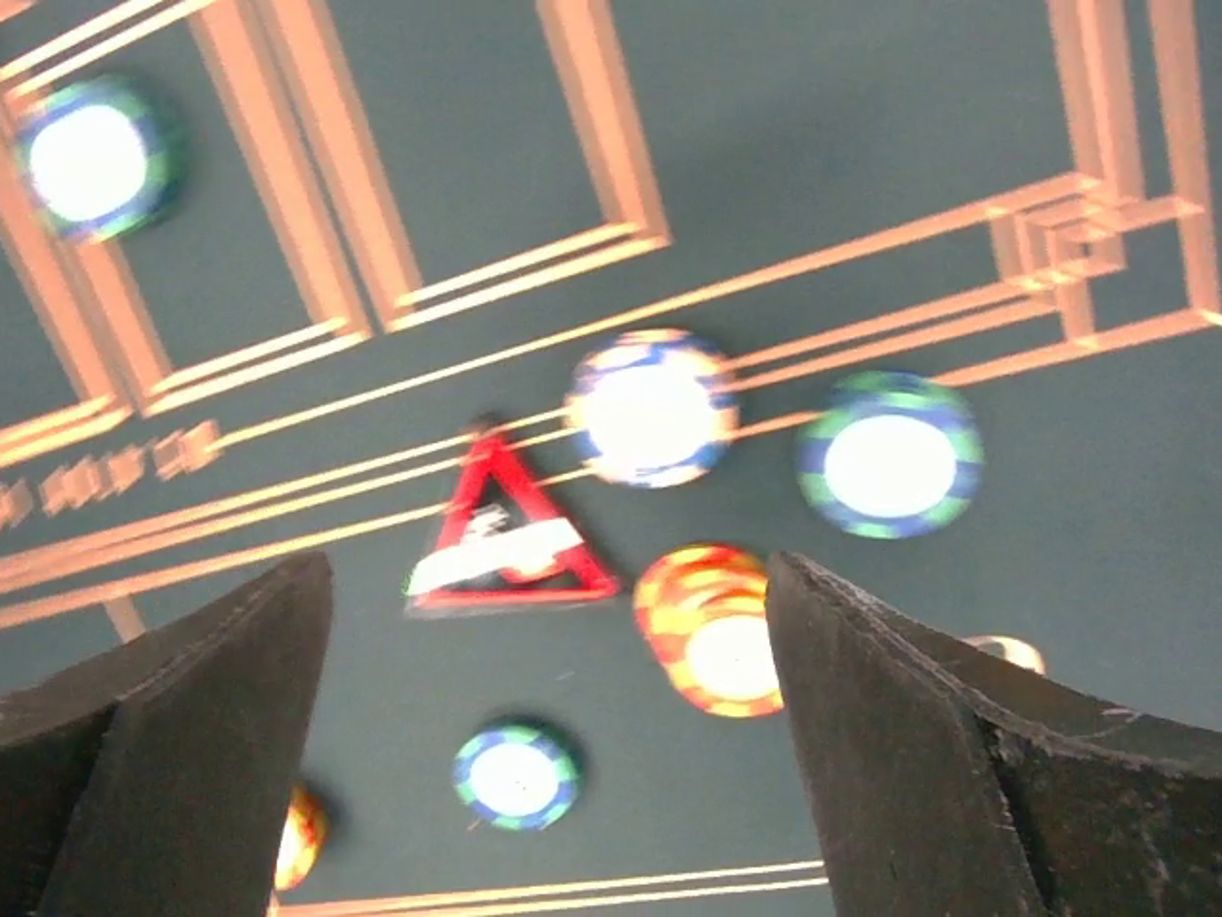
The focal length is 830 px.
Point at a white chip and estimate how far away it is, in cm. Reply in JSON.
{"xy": [650, 407], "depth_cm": 22.0}
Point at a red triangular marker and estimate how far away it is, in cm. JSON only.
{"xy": [510, 535], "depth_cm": 24.9}
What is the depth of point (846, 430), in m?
0.211
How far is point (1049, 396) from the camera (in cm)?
21.1
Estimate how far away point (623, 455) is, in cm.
22.6
